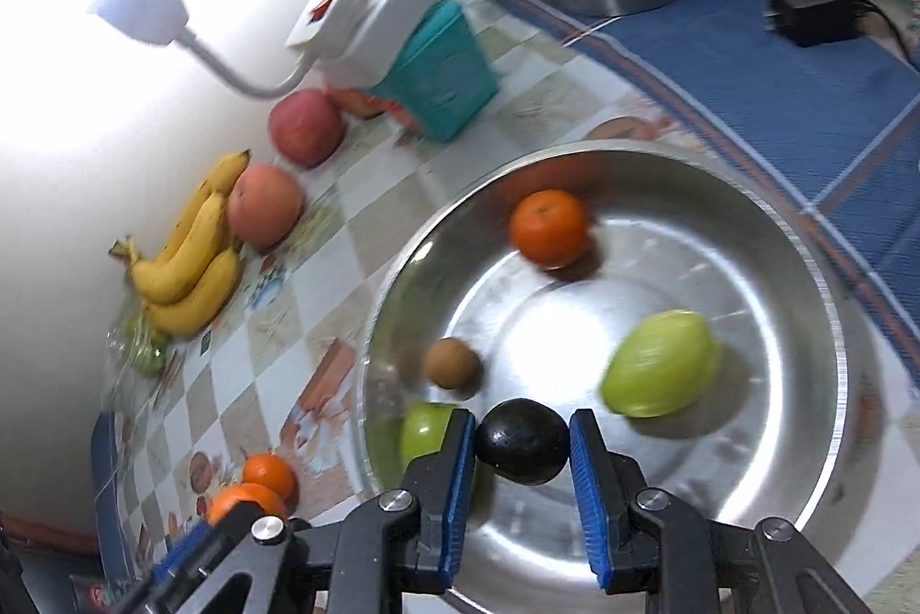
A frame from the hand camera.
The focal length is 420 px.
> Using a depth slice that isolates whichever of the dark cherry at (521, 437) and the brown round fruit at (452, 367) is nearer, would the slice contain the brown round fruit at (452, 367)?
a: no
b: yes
a
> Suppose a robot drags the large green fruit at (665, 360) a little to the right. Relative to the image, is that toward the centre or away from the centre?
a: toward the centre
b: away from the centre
b
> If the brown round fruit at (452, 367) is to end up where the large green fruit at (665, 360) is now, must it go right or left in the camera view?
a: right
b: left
a
